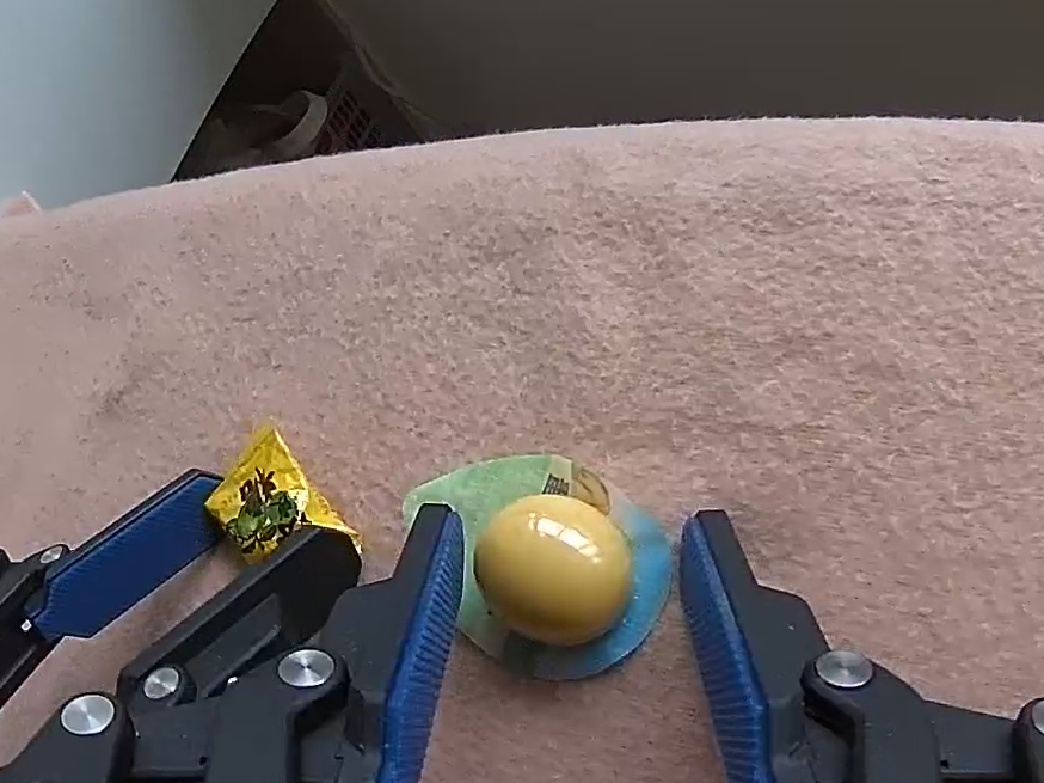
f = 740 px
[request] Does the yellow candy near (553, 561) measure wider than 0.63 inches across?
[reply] Yes
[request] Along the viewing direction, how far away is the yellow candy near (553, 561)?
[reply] Around 11.5 centimeters
